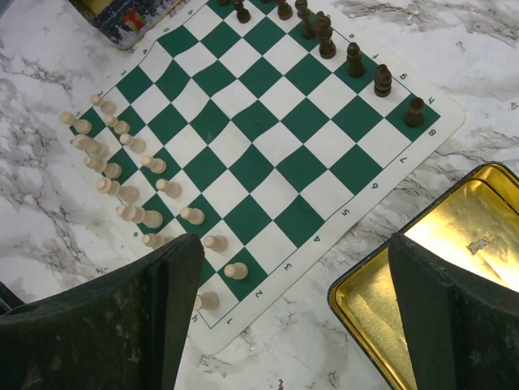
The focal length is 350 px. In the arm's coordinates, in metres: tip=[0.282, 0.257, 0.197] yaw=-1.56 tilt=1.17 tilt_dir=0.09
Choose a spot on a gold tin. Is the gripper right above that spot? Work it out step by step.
Gold tin: pixel (489, 227)
Spot straight below the gripper: (338, 273)
Offset right in the picture ≈ 0.130 m
Offset up in the picture ≈ 0.035 m
Picture right, in the arm's axes = (cos(yaw), sin(yaw)) = (cos(-1.56), sin(-1.56)) = (0.011, -1.000)
Picture up, in the arm's axes = (-sin(yaw), cos(yaw)) = (1.000, 0.011)
Move = offset right · picture right + offset up · picture up = 0.130 · (0.011, -1.000) + 0.035 · (1.000, 0.011) = (0.036, -0.130) m
Target = tip + move = (0.282, 0.257) + (0.036, -0.130) = (0.318, 0.127) m
Distance to move = √(0.036² + (-0.130)²) = 0.135 m
Lined up (within 0.02 m)? 0.135 ≥ 0.02, so no
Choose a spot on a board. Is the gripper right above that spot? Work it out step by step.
Board: pixel (285, 148)
Spot straight below the gripper: (338, 273)
Offset right in the picture ≈ -0.049 m
Offset up in the picture ≈ 0.124 m
Picture right, in the arm's axes = (cos(yaw), sin(yaw)) = (cos(-1.56), sin(-1.56)) = (0.011, -1.000)
Picture up, in the arm's axes = (-sin(yaw), cos(yaw)) = (1.000, 0.011)
Move = offset right · picture right + offset up · picture up = -0.049 · (0.011, -1.000) + 0.124 · (1.000, 0.011) = (0.123, 0.050) m
Target = tip + move = (0.282, 0.257) + (0.123, 0.050) = (0.405, 0.307) m
Distance to move = √(0.123² + 0.050²) = 0.133 m
Lined up (within 0.02 m)? 0.133 ≥ 0.02, so no
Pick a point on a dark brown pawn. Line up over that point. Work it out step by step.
Dark brown pawn: pixel (307, 22)
Spot straight below the gripper: (338, 273)
Offset right in the picture ≈ -0.019 m
Offset up in the picture ≈ 0.249 m
Picture right, in the arm's axes = (cos(yaw), sin(yaw)) = (cos(-1.56), sin(-1.56)) = (0.011, -1.000)
Picture up, in the arm's axes = (-sin(yaw), cos(yaw)) = (1.000, 0.011)
Move = offset right · picture right + offset up · picture up = -0.019 · (0.011, -1.000) + 0.249 · (1.000, 0.011) = (0.249, 0.022) m
Target = tip + move = (0.282, 0.257) + (0.249, 0.022) = (0.531, 0.279) m
Distance to move = √(0.249² + 0.022²) = 0.250 m
Lined up before moving (within 0.02 m)? 0.250 ≥ 0.02, so no
